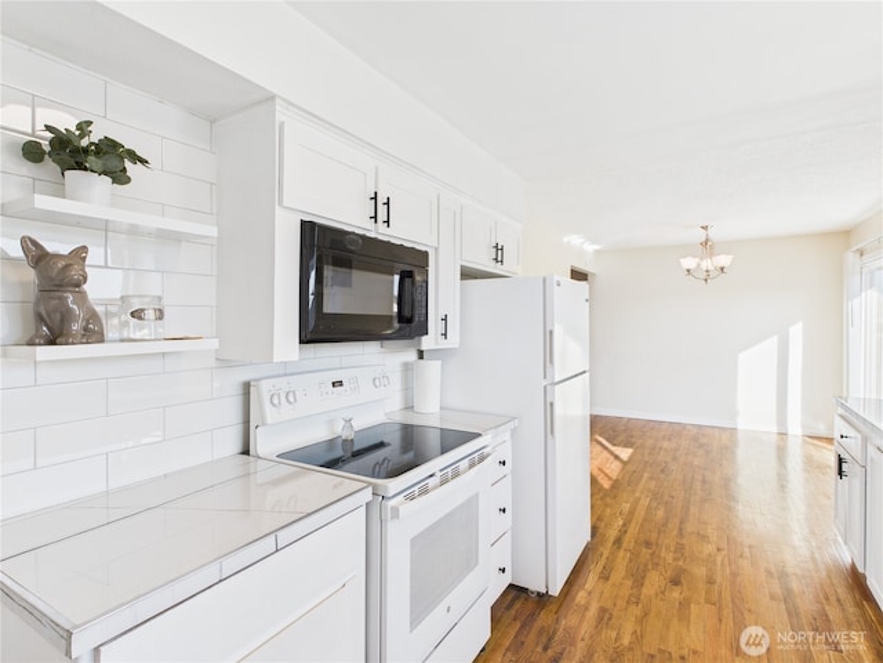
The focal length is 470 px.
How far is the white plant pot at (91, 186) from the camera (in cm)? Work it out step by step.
Endpoints: (63, 183), (112, 191)
Actual size ≈ 12.8 cm
Apparent size = √((112 - 63)² + (191 - 183)²) = 50 px
Distance from the camera = focal length × actual size / apparent size = 470 × 12.8 / 50 = 120.3 cm
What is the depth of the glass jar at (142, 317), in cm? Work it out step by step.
Endpoints: (141, 294), (141, 340)
Actual size ≈ 13.0 cm
Apparent size = 340 - 294 = 46 px
Distance from the camera = focal length × actual size / apparent size = 470 × 13.0 / 46 = 132.8 cm
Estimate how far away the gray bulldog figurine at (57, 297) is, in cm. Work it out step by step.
Endpoints: (32, 237), (32, 345)
Actual size ≈ 26.8 cm
Apparent size = 345 - 237 = 108 px
Distance from the camera = focal length × actual size / apparent size = 470 × 26.8 / 108 = 116.6 cm
